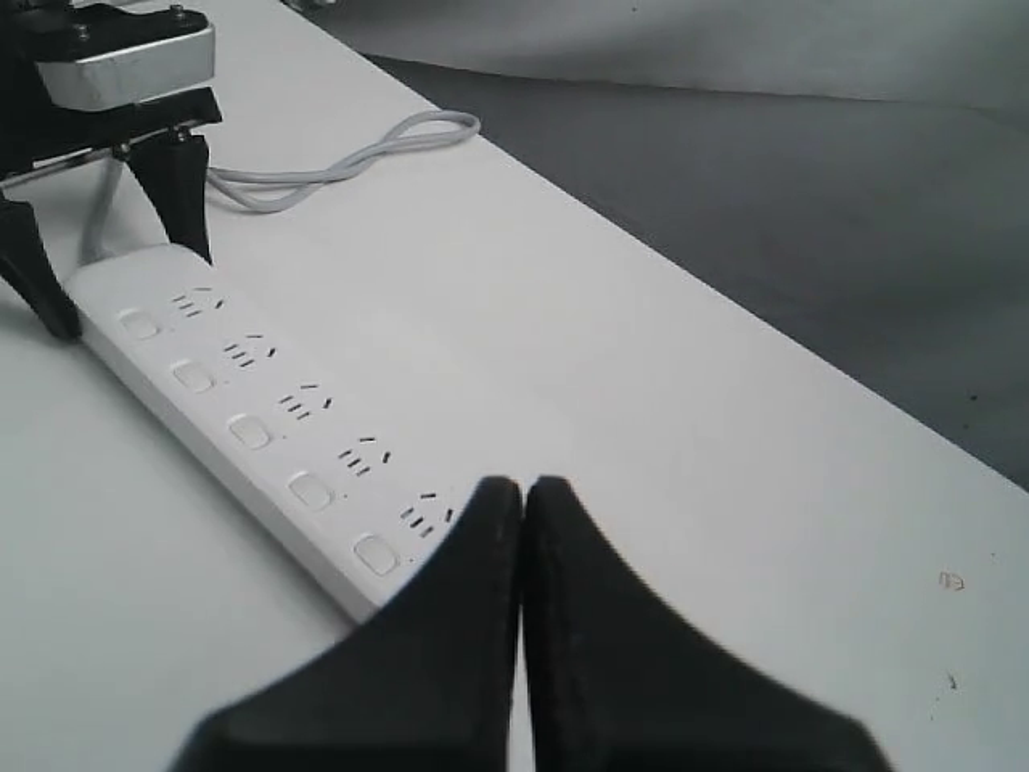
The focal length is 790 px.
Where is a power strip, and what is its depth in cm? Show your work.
Location: (286, 441)
Edge pixels: (205, 464), (310, 360)
Apparent size = sqrt((310 - 205)**2 + (464 - 360)**2) = 148 px
Real size ~ 7.3 cm
Depth = focal length * real size / apparent size = 790 * 7.3 / 148 = 39.0 cm
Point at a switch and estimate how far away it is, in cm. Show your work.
Location: (309, 489)
Edge pixels: (297, 476), (326, 506)
Apparent size = sqrt((326 - 297)**2 + (506 - 476)**2) = 42 px
Real size ~ 1.9 cm
Depth = focal length * real size / apparent size = 790 * 1.9 / 42 = 35.7 cm
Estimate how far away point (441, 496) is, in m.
0.374
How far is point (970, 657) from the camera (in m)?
0.446
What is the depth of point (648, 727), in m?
0.055
